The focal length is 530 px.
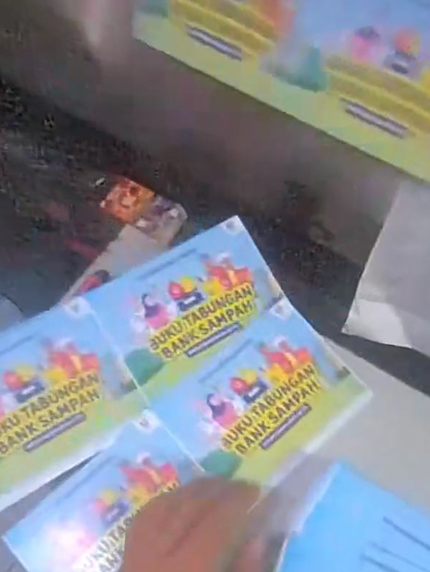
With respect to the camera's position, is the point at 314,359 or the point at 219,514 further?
the point at 314,359

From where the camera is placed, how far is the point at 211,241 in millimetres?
490

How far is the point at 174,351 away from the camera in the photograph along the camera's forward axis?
453mm

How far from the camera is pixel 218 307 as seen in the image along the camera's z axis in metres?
0.47

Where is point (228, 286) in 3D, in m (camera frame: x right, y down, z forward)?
(0.013, 0.006, 0.479)

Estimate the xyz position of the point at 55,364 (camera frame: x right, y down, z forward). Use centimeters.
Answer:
(-13.0, 6.8, 43.5)

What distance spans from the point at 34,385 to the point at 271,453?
20.1cm

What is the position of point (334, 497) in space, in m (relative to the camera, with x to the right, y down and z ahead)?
(0.091, 0.160, 0.374)

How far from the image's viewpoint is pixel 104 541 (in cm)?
38.7

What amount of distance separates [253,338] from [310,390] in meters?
0.07

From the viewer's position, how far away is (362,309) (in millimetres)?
532

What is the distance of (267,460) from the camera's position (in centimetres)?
42.0

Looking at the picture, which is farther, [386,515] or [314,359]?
[314,359]

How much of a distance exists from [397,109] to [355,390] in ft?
0.72

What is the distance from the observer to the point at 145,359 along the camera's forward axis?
448mm

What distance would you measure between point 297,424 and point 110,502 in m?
0.17

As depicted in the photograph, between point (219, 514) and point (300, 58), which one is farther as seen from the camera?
point (300, 58)

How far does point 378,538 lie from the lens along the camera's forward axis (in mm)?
357

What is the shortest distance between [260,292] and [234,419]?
116 mm

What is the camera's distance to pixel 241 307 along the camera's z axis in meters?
0.47
